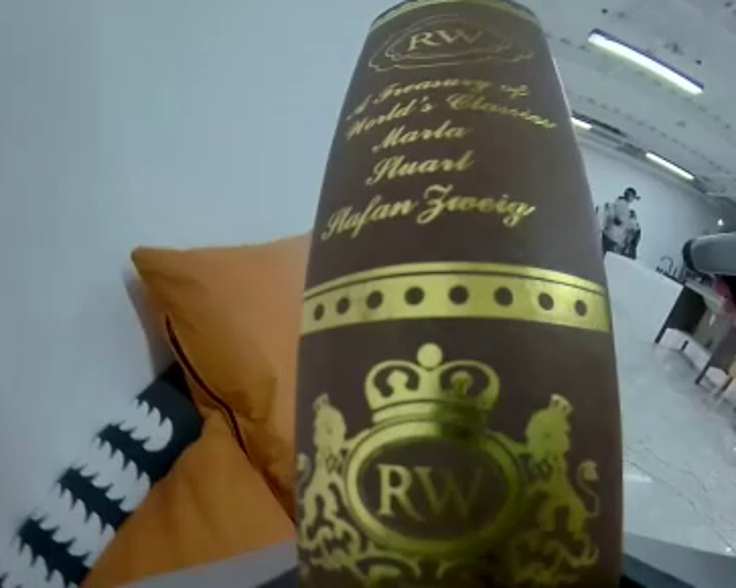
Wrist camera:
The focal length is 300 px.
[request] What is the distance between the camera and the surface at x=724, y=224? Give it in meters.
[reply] Its depth is about 3.101m.
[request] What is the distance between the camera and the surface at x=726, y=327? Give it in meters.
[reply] Its depth is about 1.327m.
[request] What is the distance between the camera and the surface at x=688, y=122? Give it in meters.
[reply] Its depth is about 2.477m.
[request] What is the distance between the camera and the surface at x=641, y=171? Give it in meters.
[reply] Its depth is about 3.577m.
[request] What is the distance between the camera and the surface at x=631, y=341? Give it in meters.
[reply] Its depth is about 2.064m.
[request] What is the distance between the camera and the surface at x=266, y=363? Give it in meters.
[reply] Its depth is about 0.372m.
